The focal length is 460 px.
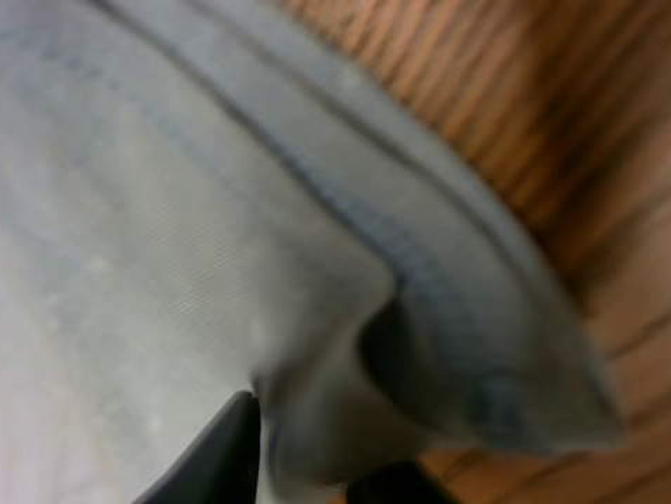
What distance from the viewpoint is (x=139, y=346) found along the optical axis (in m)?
0.10

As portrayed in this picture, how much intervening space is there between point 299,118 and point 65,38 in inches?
1.57

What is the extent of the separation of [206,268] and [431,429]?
5.2cm

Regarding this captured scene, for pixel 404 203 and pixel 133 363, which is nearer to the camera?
pixel 404 203

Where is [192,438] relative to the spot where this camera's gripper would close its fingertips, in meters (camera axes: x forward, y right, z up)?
(0.021, -0.030, -0.014)

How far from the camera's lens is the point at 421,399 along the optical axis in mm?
83

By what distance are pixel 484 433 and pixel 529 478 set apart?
15mm

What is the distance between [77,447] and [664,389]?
15.8 cm

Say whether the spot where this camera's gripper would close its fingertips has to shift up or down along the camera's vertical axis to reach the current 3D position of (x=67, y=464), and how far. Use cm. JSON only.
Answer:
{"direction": "down", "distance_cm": 4.0}

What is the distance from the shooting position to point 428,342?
2.98 inches

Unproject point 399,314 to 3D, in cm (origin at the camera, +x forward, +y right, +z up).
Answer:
(7.5, 1.0, -1.0)

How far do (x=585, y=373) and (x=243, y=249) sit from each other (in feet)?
0.19

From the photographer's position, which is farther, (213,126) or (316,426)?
(316,426)

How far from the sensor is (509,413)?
0.08 meters

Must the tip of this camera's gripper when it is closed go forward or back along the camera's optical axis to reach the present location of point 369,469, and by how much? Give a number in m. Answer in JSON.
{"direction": "back", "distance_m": 0.032}

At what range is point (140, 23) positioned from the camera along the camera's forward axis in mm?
62

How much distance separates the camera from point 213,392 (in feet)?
0.33

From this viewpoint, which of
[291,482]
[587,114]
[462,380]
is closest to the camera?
[587,114]

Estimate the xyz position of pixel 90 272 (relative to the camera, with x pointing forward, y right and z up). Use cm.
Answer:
(9.3, -5.3, -0.4)

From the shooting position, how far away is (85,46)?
0.07 metres

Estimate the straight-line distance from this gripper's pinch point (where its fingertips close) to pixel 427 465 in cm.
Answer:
2.8

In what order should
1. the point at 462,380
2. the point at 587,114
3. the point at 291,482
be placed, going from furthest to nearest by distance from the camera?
the point at 291,482
the point at 462,380
the point at 587,114

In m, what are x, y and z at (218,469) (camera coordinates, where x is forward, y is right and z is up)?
(0.060, -0.016, -0.030)

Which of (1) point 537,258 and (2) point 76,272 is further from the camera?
(2) point 76,272

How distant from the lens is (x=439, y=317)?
0.07m

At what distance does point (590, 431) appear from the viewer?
7.7cm
